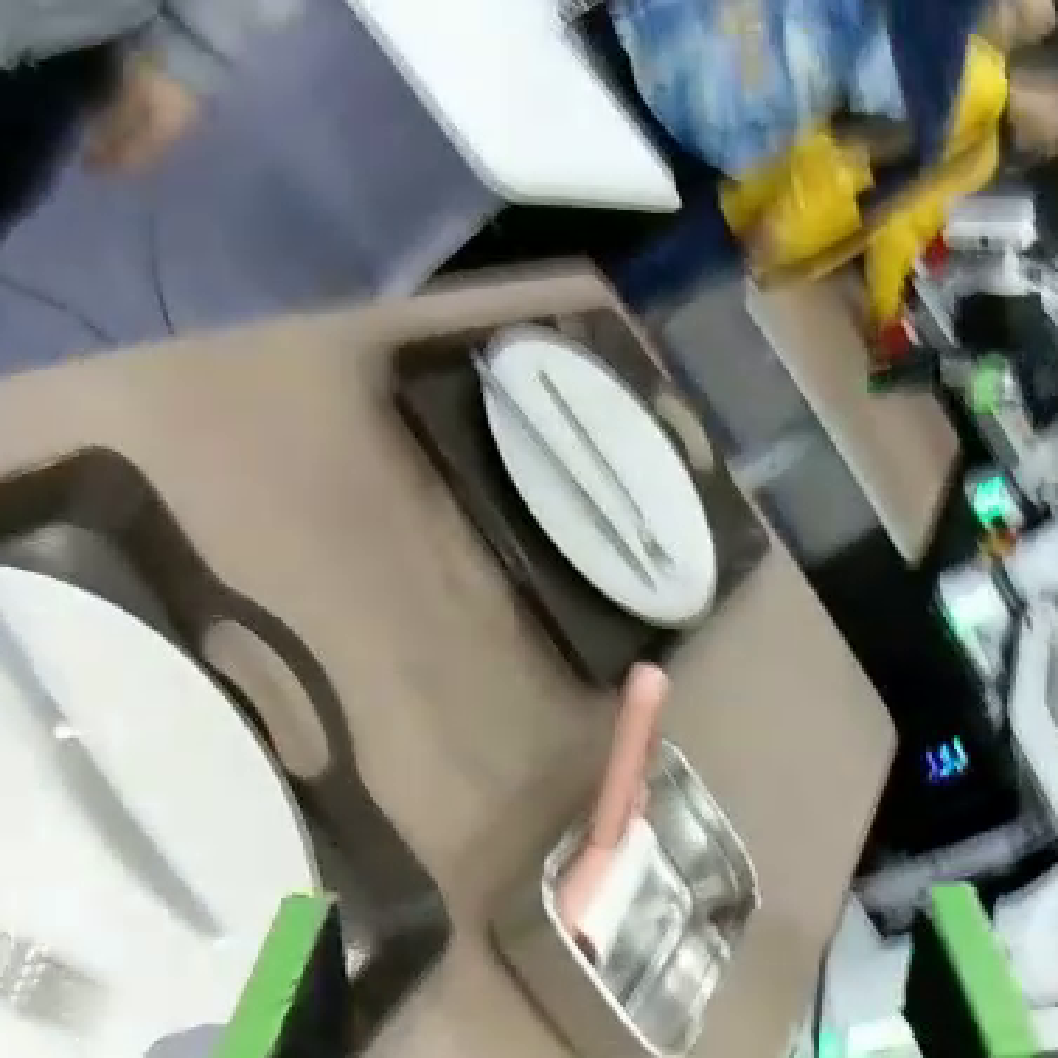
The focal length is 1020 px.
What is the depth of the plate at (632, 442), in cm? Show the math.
Actual span ≈ 27.2 cm
Opposite edges: (505, 332), (697, 619)
Span in the image = √((697 − 505)² + (619 − 332)²) = 345 px
Depth = focal length × actual span ÷ span in the image = 1020 × 27.2 ÷ 345 = 80.4 cm
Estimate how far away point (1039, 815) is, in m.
2.011
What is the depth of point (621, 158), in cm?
135.6
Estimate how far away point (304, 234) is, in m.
2.153
